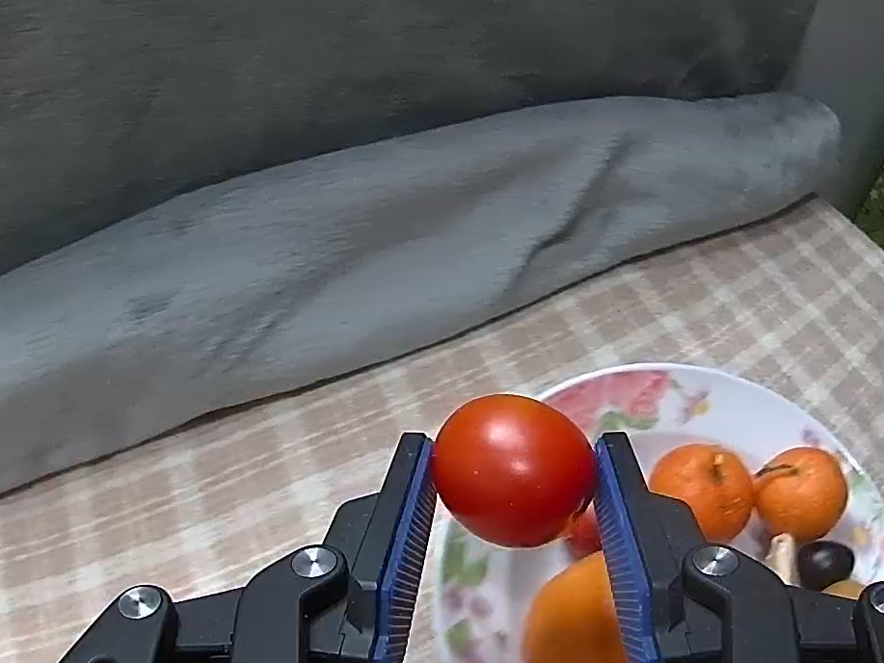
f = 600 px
What's the minimum gripper opening that fits around the red cherry tomato @ (513, 467), in cm? Reply in plain English. The real width of the red cherry tomato @ (513, 467) is roughly 3.0 cm.
The red cherry tomato @ (513, 467) to the floral white plate @ (668, 407), how far, in cm? Reply in plain English. The straight-line distance between the red cherry tomato @ (513, 467) and the floral white plate @ (668, 407) is 14.0 cm.
Which one is farther, camera-wise: the floral white plate or the red cherry tomato @ (513, 467)? Reply in plain English. Comparing the red cherry tomato @ (513, 467) and the floral white plate, the more distant object is the floral white plate.
